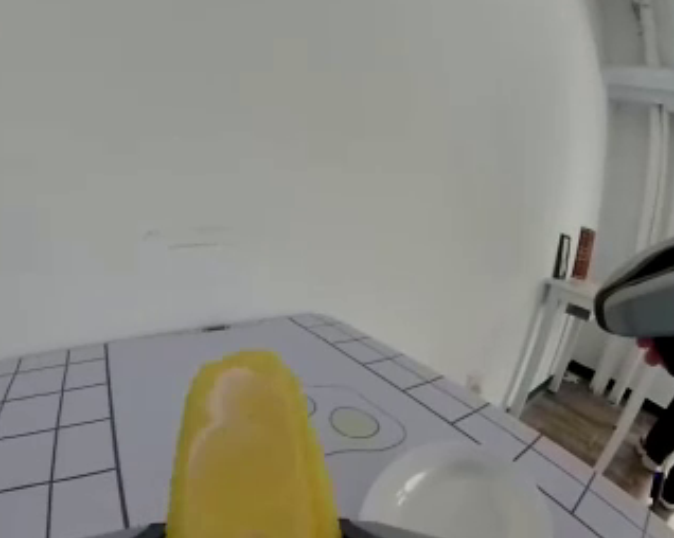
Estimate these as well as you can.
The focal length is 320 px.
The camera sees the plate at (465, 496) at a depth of 0.19 metres.
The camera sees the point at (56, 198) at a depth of 0.30 metres.
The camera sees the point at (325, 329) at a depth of 0.50 metres.
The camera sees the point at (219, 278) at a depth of 0.45 metres.
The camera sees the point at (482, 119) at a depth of 0.84 metres.
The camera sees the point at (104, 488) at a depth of 0.14 metres.
